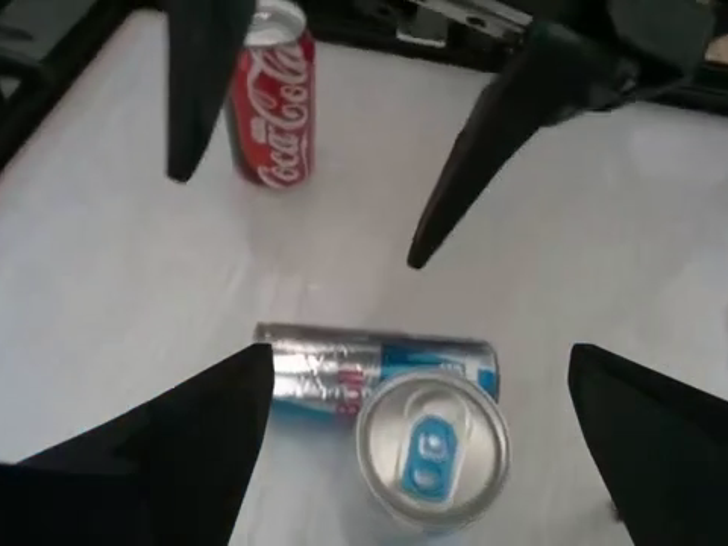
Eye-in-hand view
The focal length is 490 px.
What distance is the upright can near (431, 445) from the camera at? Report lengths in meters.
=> about 0.155 meters
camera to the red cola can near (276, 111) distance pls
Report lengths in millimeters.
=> about 324 millimeters
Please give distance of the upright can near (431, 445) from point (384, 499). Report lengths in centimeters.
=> about 2.3 centimeters
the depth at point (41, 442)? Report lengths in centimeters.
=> about 26.7 centimeters
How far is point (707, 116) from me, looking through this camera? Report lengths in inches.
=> about 19.6 inches
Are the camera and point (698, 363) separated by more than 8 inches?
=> yes
